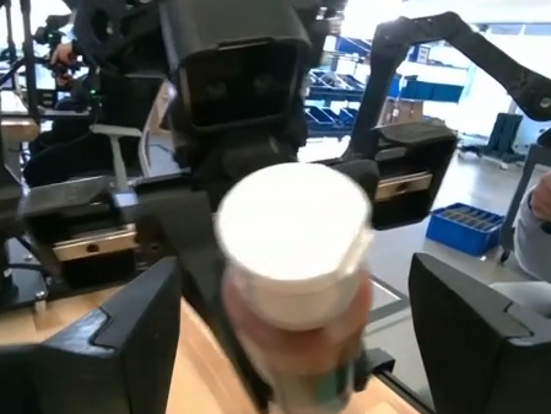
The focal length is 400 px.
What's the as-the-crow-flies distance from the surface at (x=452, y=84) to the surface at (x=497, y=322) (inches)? approx. 217.1 inches
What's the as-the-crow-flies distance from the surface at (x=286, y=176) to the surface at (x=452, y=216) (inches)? approx. 127.0 inches
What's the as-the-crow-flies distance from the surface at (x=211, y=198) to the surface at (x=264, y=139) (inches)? approx. 1.3 inches
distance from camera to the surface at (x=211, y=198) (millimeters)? approx. 166 millimeters
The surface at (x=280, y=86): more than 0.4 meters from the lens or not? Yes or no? no
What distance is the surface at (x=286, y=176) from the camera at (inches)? approx. 3.3 inches
